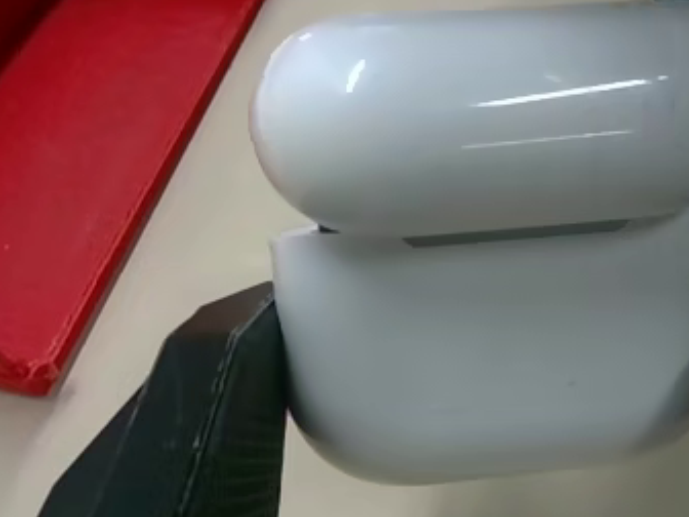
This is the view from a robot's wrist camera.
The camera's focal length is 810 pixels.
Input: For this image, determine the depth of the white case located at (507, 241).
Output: 3.3 inches.
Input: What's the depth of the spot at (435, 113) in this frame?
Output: 2.9 inches.
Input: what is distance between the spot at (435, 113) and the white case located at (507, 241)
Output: 0.7 inches.
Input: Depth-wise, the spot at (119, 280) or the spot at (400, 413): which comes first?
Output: The spot at (400, 413).
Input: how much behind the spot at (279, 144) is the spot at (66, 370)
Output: 3.8 inches.
